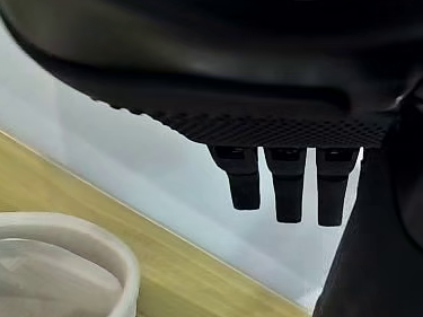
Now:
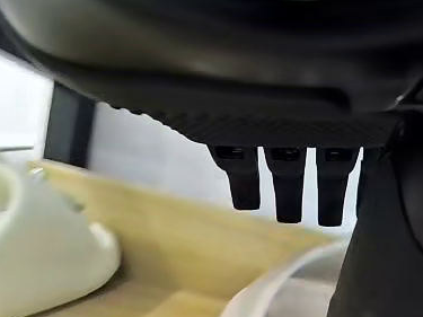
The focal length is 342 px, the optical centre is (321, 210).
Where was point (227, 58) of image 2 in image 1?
on the gripper
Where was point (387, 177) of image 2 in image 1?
on the gripper
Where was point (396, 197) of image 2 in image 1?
on the gripper
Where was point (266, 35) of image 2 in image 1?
on the gripper
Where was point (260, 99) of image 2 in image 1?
on the gripper
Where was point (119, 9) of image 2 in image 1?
on the gripper
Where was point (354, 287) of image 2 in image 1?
on the gripper
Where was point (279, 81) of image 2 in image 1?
on the gripper
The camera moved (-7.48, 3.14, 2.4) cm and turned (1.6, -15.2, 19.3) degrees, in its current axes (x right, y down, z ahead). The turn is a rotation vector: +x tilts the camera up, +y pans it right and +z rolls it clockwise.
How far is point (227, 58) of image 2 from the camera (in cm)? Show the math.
Same point in image 1: it moves with the camera, so can't triangulate
Depth ≈ 5.0 cm
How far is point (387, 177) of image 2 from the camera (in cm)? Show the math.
Same point in image 1: it moves with the camera, so can't triangulate
Depth ≈ 6.0 cm
